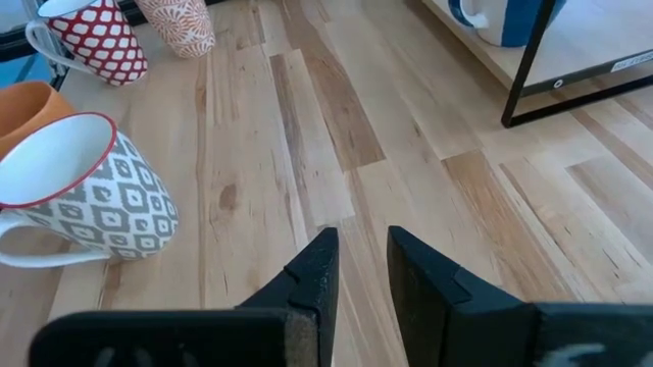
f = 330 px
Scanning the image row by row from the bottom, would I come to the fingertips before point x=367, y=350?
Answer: no
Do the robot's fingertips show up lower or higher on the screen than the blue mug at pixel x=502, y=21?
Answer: lower
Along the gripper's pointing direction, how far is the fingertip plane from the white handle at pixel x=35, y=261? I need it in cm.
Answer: 10.3
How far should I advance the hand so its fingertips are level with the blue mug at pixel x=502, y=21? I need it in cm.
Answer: 22.0
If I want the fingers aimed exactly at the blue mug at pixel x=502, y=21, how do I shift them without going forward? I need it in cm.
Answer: 13.6 right, then 8.7 up
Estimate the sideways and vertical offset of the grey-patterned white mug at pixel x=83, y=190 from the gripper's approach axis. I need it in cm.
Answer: 16.9 left, then 2.1 down
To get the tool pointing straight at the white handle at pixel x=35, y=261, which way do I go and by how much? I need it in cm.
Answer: 22.3 left, then 7.8 down
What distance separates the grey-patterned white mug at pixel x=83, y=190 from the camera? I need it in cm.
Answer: 20.7
